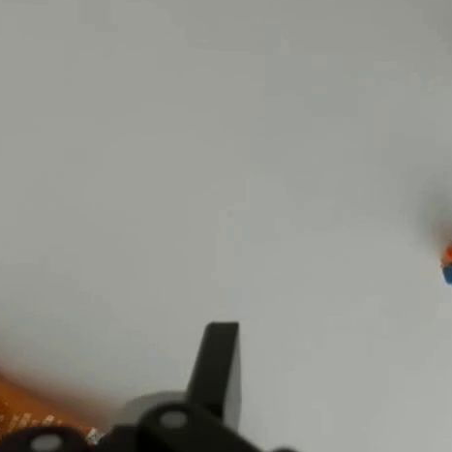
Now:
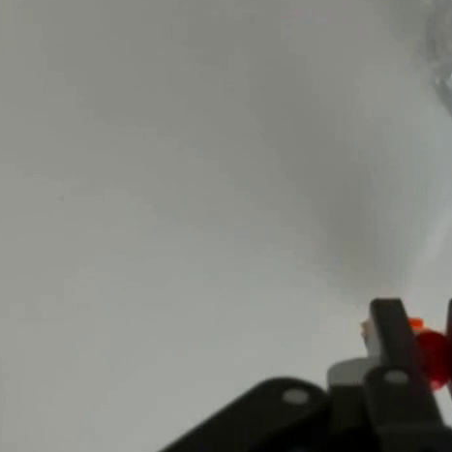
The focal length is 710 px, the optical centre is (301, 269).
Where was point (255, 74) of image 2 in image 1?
[360, 108]
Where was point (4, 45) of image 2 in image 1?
[181, 108]
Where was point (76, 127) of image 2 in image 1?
[236, 159]
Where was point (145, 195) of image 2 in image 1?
[287, 203]
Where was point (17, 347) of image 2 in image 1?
[208, 314]
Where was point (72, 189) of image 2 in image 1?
[236, 203]
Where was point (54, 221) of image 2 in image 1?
[226, 226]
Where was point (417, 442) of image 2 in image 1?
on the gripper
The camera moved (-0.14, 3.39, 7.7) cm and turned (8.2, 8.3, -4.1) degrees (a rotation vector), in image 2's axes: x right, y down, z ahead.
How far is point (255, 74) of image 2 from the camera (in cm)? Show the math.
Match in image 1: (360, 108)
Lens distortion: small
Without the rotation = (360, 108) rotated by (-8.2, -8.3, 4.1) degrees = (264, 213)
Shift in y = 213 − 74 = 139 px
Pixels from centre = 213 − 269 = -56 px
Depth = (focal length × move down − pixels from centre × move ahead) / shift = (710 × 3.39 − (-56) × 7.7) / 139 = (2406.9 − (-431.2)) / 139 = 2838.1 / 139 = 20.4 cm
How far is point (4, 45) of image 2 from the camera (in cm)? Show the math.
Match in image 1: (181, 108)
Lens distortion: small
Without the rotation = (181, 108) rotated by (-8.2, -8.3, 4.1) degrees = (84, 197)
Shift in y = 197 − 45 = 152 px
Pixels from centre = 197 − 269 = -72 px
Depth = (focal length × move down − pixels from centre × move ahead) / shift = (710 × 3.39 − (-72) × 7.7) / 152 = (2406.9 − (-554.4)) / 152 = 2961.3 / 152 = 19.5 cm
